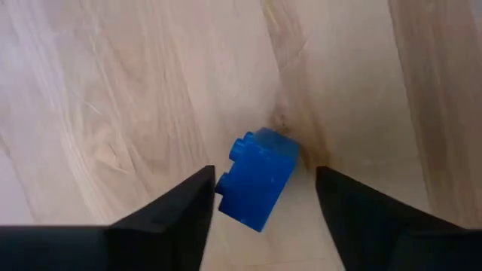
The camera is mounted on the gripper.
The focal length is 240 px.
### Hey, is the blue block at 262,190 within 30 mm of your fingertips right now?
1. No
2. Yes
2

